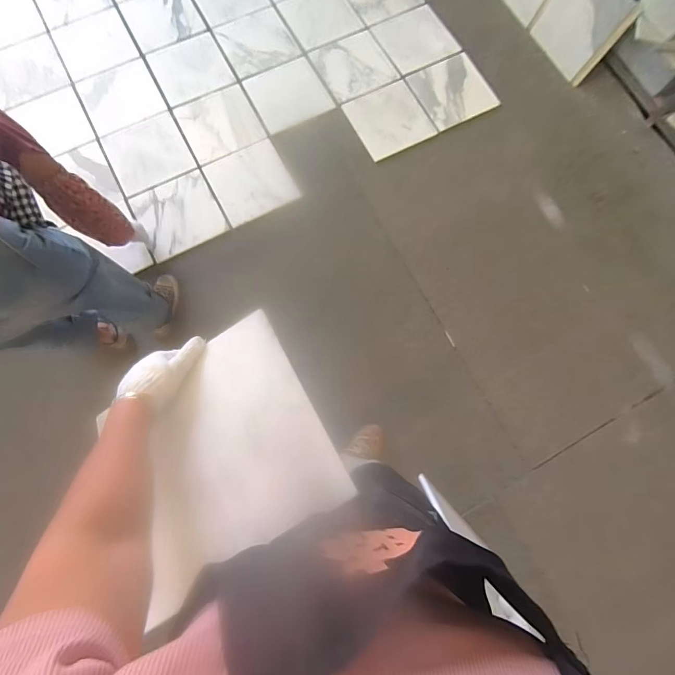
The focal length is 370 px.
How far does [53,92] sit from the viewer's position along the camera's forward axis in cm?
140.5

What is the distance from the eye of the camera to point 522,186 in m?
1.53

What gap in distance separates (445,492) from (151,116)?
1784 mm

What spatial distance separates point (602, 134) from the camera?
4.916 ft

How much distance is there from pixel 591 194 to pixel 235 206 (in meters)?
1.46

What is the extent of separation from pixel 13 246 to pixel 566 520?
215.5 cm

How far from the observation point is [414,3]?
157.6 cm

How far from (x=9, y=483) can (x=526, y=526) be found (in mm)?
2177

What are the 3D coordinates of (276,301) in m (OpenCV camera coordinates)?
(-0.242, -0.141, 1.465)

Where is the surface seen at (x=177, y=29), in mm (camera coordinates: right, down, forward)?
(-647, -1249, 1505)

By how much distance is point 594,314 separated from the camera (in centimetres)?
152.9

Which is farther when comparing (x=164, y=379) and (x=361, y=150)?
(x=361, y=150)

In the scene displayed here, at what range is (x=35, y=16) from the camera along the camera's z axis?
4.789 feet

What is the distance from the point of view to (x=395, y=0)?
5.176 ft

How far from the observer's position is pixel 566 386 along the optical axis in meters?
1.56

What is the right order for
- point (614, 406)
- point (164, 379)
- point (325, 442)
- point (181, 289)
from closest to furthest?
1. point (325, 442)
2. point (164, 379)
3. point (181, 289)
4. point (614, 406)

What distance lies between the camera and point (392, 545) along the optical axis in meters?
0.30

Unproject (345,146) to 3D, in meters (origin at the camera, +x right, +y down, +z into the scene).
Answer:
(0.030, -0.752, 1.457)

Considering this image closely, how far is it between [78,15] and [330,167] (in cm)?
119.3

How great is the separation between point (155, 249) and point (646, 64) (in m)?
1.90

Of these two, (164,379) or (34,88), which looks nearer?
(164,379)

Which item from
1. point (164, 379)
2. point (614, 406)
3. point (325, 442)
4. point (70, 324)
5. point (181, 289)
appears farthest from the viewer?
point (614, 406)

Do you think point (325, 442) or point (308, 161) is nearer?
point (325, 442)
